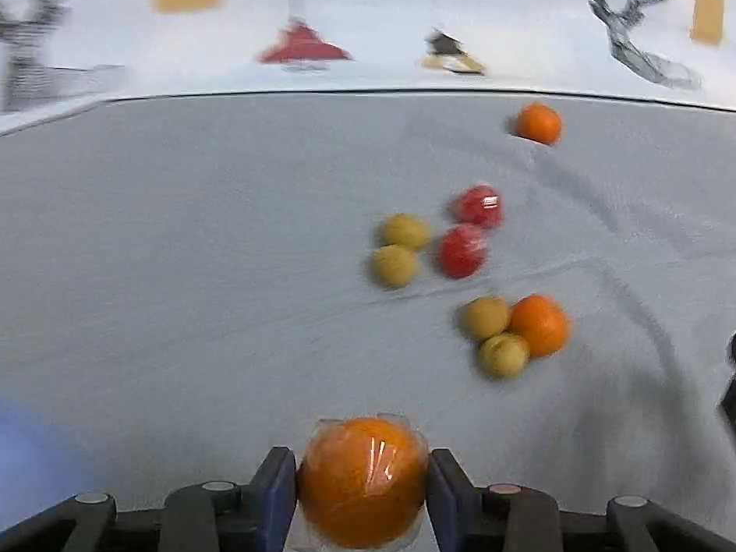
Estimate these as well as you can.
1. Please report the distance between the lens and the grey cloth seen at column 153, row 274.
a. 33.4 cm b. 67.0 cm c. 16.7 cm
a.
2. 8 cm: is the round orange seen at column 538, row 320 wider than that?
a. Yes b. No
b.
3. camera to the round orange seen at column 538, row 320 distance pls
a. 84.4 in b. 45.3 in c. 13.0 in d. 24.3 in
c.
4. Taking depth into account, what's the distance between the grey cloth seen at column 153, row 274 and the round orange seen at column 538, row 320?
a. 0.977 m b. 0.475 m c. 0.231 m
c.
